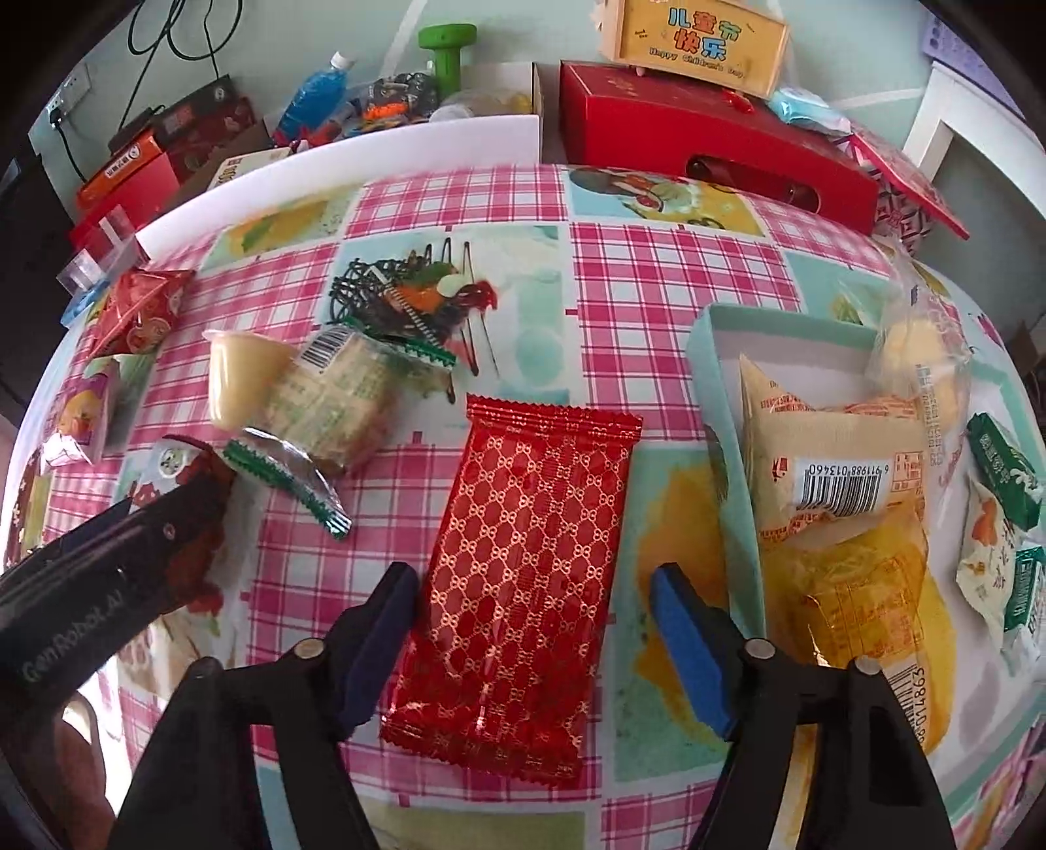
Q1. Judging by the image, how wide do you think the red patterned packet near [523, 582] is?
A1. ~5.5 cm

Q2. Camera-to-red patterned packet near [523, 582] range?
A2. ~11.4 cm

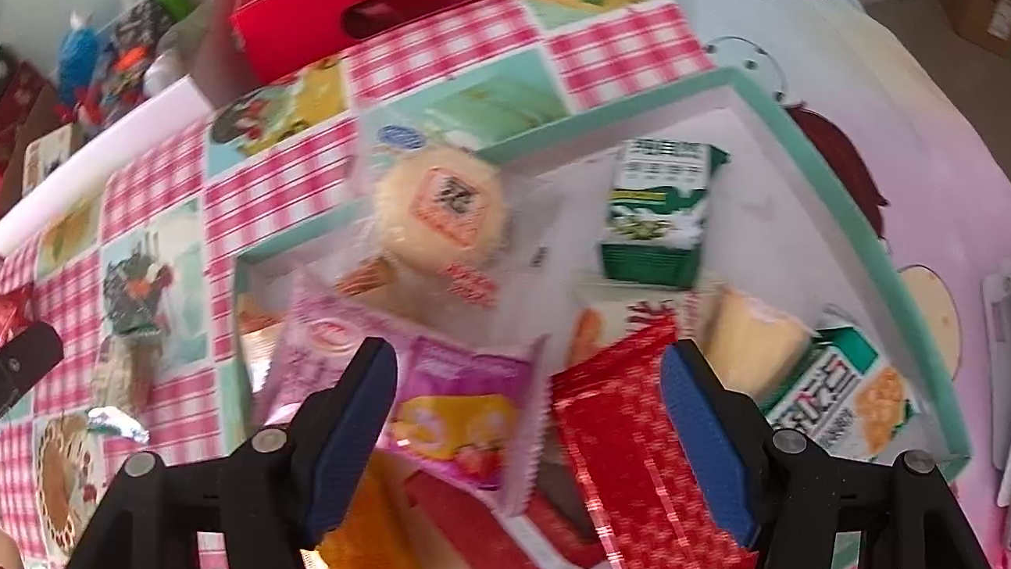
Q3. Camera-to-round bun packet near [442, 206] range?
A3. ~19.1 cm

